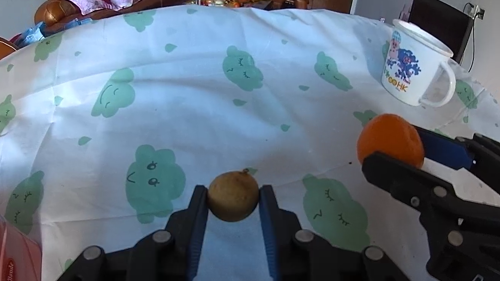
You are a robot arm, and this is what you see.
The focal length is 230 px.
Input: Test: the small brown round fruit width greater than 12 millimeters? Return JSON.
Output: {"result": true}
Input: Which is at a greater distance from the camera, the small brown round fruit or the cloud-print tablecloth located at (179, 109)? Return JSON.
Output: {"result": "cloud-print tablecloth"}
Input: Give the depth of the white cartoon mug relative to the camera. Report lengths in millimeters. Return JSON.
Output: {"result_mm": 212}
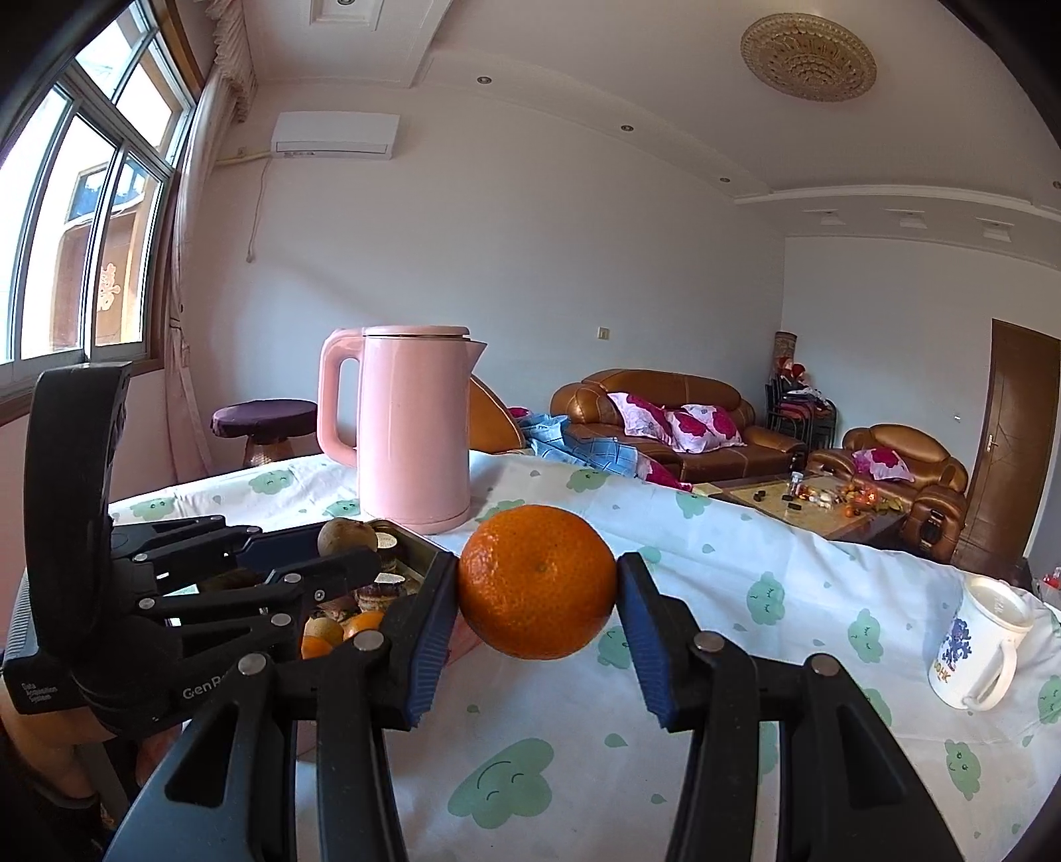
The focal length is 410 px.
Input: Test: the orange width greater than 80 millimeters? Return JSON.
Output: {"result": false}
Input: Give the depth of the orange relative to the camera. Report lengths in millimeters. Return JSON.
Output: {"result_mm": 101}
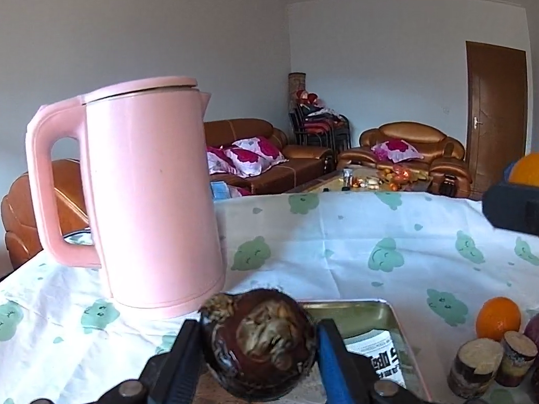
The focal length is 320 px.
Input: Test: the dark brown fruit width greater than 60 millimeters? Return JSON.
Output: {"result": false}
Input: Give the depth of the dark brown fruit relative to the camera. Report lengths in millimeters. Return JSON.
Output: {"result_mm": 99}
